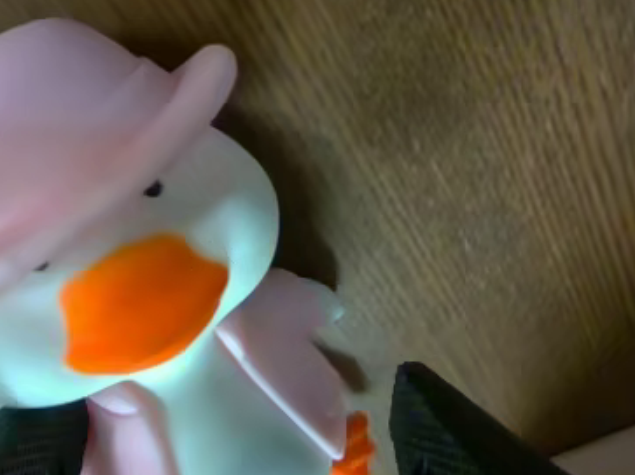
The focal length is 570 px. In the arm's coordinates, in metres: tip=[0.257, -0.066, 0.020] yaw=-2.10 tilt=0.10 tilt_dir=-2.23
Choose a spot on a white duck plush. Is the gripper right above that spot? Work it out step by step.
White duck plush: pixel (72, 220)
Going straight down, the gripper lands at: (237, 392)
Offset right in the picture ≈ -0.021 m
Offset up in the picture ≈ 0.041 m
Picture right, in the arm's axes = (cos(yaw), sin(yaw)) = (cos(-2.10), sin(-2.10)) = (-0.505, -0.863)
Picture up, in the arm's axes = (-sin(yaw), cos(yaw)) = (0.863, -0.505)
Move = offset right * picture right + offset up * picture up = -0.021 * (-0.505, -0.863) + 0.041 * (0.863, -0.505) = (0.046, -0.003) m
New position = tip + move = (0.257, -0.066) + (0.046, -0.003) = (0.303, -0.069) m
Distance to move = sqrt(0.046^2 + (-0.003)^2) = 0.046 m
Lined up (within 0.02 m)? 0.046 >= 0.02, so no
